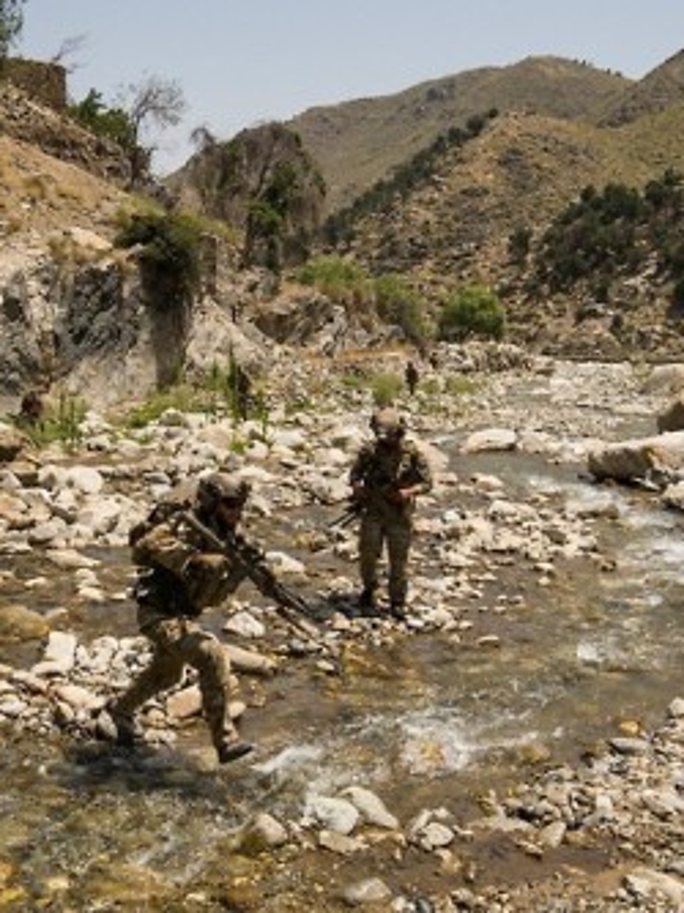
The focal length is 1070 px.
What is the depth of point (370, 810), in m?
6.398
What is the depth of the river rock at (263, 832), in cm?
604.7
